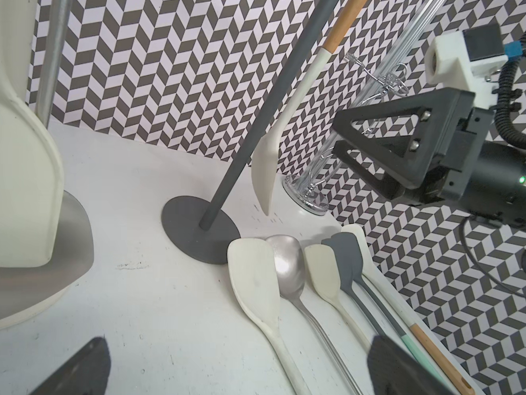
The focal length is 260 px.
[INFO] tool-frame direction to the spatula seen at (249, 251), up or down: Down.
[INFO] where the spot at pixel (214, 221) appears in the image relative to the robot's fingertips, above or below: Above.
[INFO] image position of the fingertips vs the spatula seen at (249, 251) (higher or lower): Lower.
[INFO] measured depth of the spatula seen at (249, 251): 0.391 m.
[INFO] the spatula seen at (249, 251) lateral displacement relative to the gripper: 0.034 m to the right.
